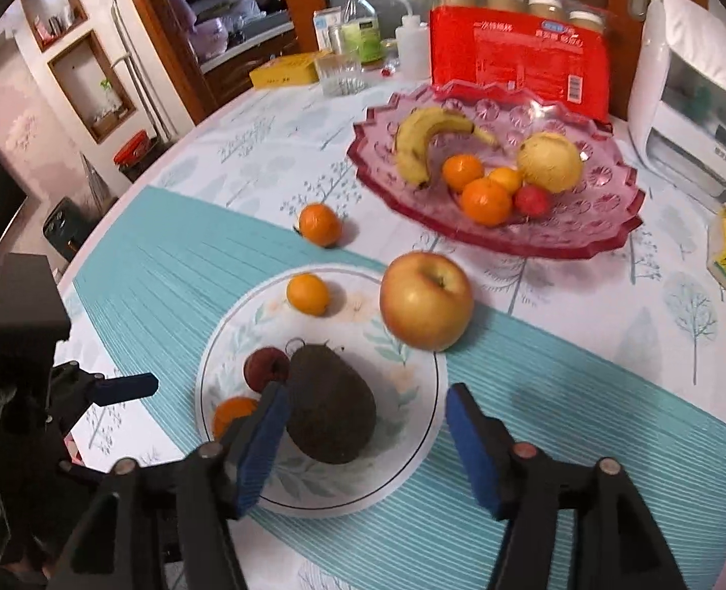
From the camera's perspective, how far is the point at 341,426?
157 mm

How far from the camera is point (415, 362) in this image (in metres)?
0.22

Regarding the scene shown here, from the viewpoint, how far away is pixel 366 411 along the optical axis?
0.17 metres

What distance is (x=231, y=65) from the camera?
3.628 ft

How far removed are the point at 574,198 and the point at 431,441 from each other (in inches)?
10.24

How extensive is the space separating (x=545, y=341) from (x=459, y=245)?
0.363 feet

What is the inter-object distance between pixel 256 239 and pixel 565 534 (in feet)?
1.25

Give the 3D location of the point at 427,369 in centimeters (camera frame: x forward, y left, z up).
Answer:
(21.3, -4.6, -5.3)

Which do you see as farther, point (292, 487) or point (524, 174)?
point (524, 174)

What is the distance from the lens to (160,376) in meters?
0.25

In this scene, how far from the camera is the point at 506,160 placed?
308mm

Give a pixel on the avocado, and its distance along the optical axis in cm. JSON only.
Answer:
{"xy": [329, 403], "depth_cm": 16.2}

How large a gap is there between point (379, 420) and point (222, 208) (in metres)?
0.31

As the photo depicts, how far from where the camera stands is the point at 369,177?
22.2 cm

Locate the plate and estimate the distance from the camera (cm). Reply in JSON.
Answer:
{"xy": [416, 444], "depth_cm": 18.8}

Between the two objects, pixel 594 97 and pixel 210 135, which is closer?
pixel 594 97

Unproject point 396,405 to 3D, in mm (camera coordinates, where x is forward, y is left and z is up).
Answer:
(204, -23, -76)

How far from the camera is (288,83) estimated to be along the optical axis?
54.7 centimetres

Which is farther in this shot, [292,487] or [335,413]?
[292,487]
